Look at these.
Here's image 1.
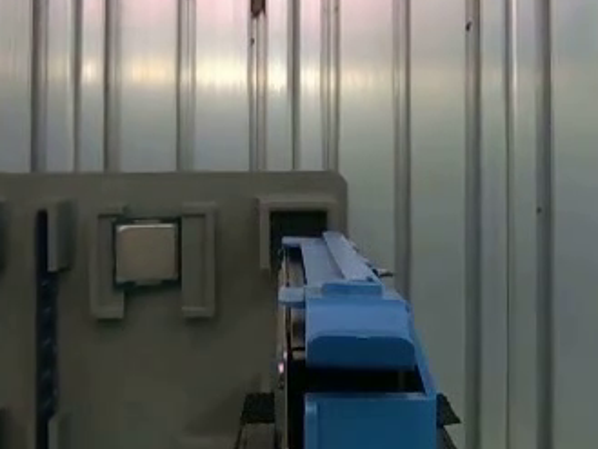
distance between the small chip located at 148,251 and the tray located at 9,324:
3.4 in
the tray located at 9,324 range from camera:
15.3 in
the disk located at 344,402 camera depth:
4.6 in
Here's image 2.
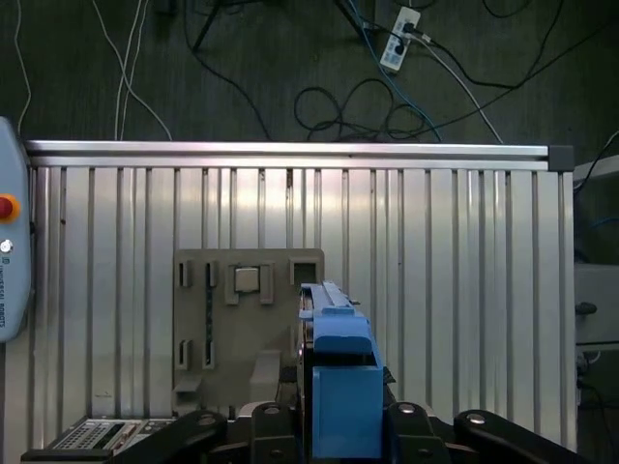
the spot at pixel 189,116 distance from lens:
55.0 in
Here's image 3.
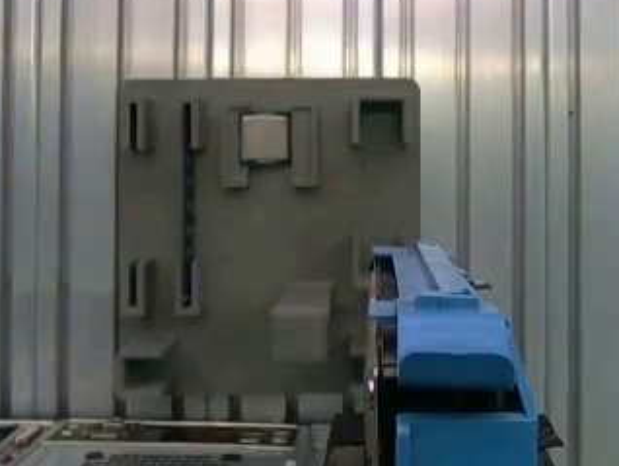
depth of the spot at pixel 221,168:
21.3 in
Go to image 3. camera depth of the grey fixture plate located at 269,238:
21.4 in
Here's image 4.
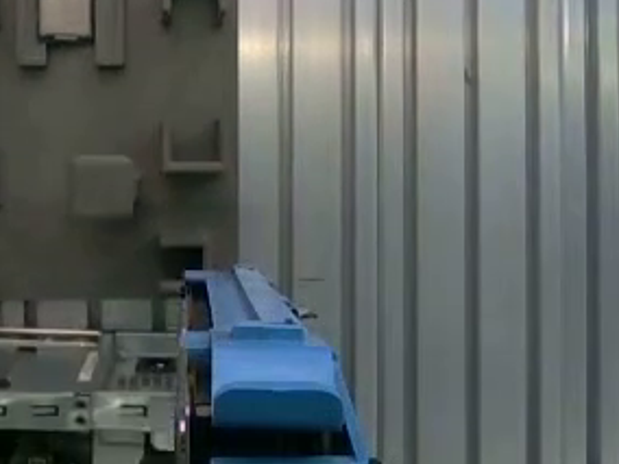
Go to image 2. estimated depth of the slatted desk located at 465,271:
21.8 in
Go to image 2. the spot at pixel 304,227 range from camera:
21.6 in
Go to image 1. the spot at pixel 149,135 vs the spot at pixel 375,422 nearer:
the spot at pixel 375,422
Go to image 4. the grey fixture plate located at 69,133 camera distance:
20.4 in
